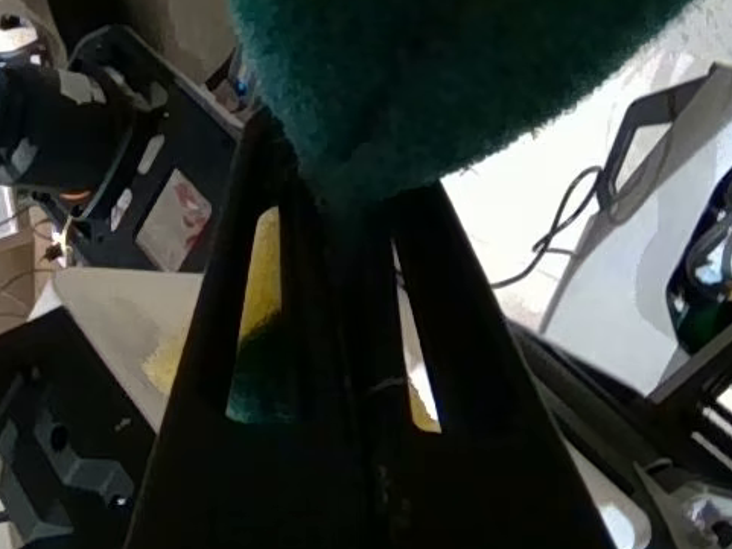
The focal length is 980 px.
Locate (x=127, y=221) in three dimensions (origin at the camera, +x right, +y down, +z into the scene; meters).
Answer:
(-0.168, -0.038, 0.674)

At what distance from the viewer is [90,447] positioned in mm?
304

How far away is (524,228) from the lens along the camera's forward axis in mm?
1296

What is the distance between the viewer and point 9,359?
326 millimetres

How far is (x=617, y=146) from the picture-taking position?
1.16 meters

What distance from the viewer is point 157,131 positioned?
65.7 cm

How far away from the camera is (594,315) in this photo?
4.080 feet

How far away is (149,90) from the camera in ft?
2.19

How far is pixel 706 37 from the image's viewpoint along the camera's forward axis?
32.0 cm

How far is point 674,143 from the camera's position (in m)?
1.09
